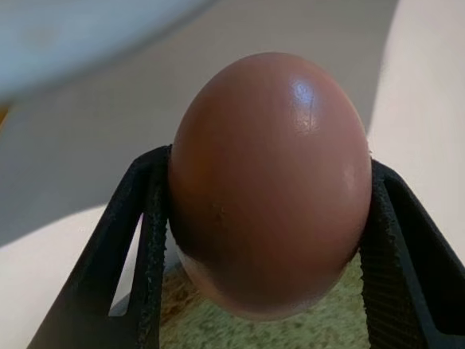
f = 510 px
- For my lab report, what is the width of the brown egg? I need it in meters.
- 0.041 metres
